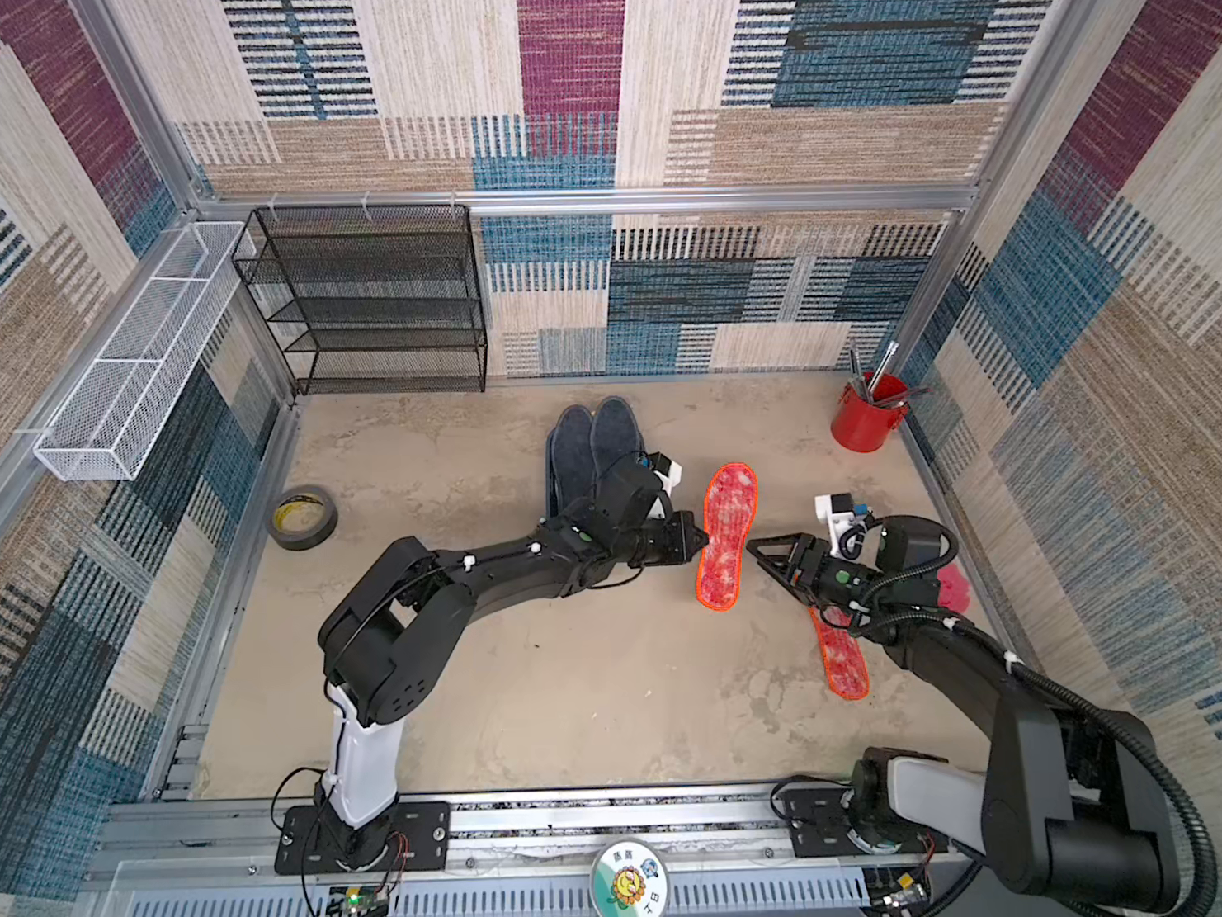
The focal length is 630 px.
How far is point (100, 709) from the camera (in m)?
0.763
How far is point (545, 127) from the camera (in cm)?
88.6
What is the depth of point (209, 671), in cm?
93.6
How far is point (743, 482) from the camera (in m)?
0.939
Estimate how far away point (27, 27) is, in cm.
67.2
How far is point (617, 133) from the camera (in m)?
0.897
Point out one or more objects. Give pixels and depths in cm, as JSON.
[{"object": "white wire mesh basket", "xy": [108, 425], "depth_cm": 72.1}, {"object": "roll of tape", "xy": [302, 516], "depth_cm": 104.2}, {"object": "black wire shelf rack", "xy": [354, 293], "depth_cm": 110.5}, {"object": "red pen cup", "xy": [871, 404], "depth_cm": 104.8}]
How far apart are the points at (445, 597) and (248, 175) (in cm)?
77.1
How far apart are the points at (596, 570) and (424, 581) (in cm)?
20.9
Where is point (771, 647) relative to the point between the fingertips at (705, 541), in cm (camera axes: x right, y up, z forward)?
9.9, -15.5, 1.9
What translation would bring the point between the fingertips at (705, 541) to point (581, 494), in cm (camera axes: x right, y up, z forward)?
-17.0, 5.2, 14.5
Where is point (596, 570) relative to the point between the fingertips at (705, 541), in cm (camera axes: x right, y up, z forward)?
-16.2, -0.1, -19.4
